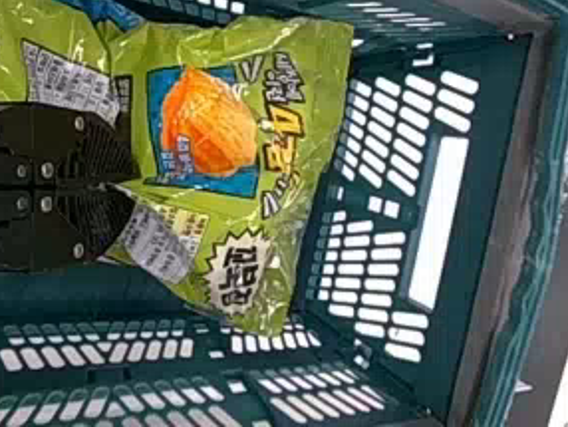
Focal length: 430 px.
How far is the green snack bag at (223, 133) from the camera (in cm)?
22.9
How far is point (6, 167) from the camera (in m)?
0.140
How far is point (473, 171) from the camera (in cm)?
21.8
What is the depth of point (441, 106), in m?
0.244
